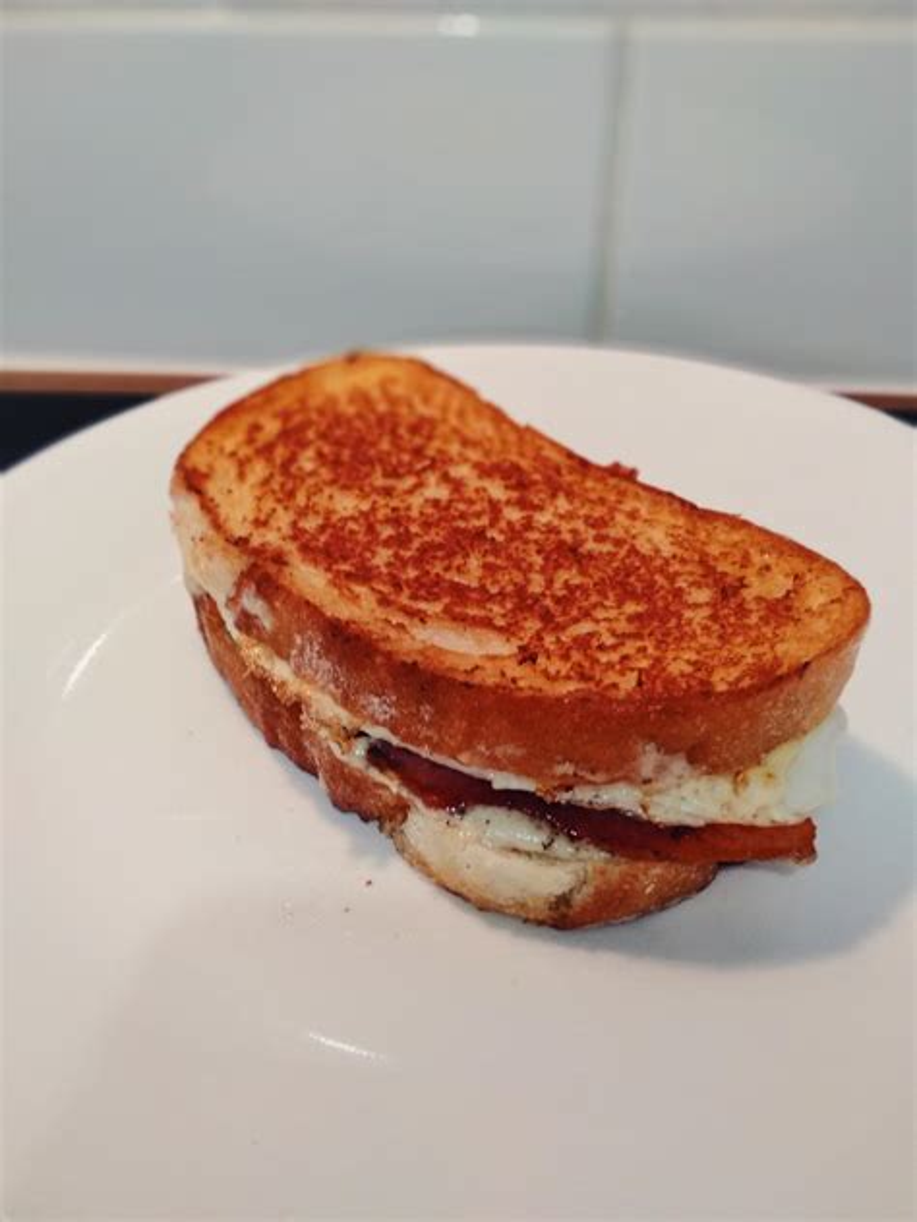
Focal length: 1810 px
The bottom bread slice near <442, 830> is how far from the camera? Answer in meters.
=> roughly 0.308 m
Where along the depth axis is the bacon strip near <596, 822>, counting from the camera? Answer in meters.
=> roughly 0.305 m
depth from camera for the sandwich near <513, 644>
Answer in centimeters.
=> roughly 31.1 cm
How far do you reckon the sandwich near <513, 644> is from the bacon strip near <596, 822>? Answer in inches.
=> roughly 1.3 in
